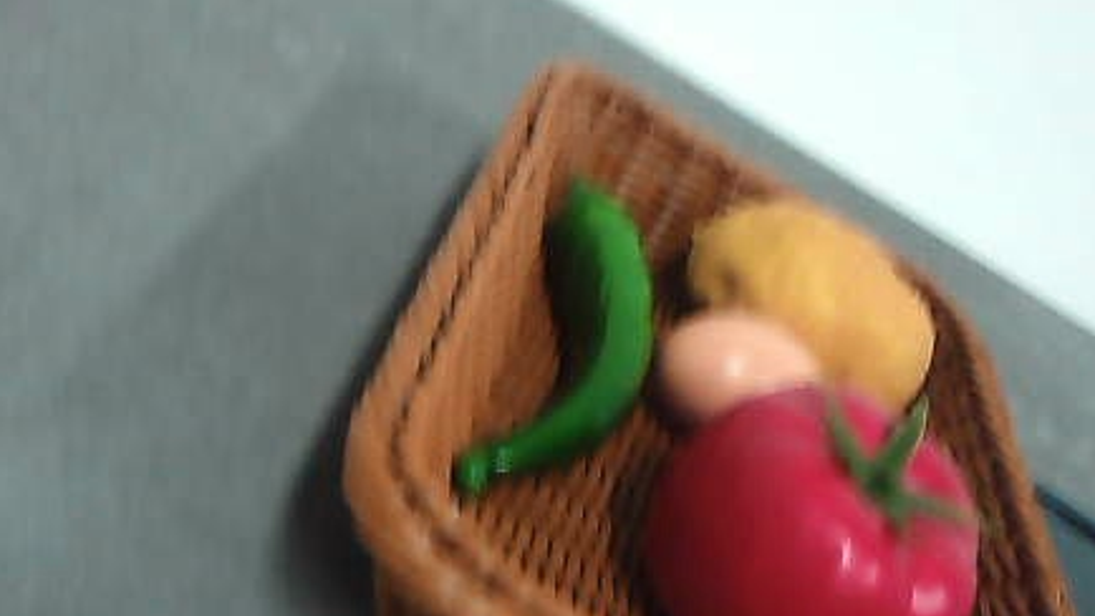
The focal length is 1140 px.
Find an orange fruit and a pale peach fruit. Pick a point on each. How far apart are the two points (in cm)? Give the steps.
Orange fruit: pixel (816, 291), depth ≈ 38.9 cm
Pale peach fruit: pixel (727, 362), depth ≈ 35.9 cm
Difference in the image plane ≈ 4.4 cm
Depth difference = 38.9 - 35.9 = 3.0 cm
Distance = √(difference in the image plane² + depth difference²) = √(4.4² + 3.0²) = 5.3 cm
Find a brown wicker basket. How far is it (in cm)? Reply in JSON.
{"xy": [457, 549], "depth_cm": 21.1}
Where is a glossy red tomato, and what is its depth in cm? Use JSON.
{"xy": [811, 541], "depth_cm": 26.5}
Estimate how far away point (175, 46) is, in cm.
41.2
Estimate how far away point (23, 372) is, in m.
0.269
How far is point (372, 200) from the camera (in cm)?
40.6
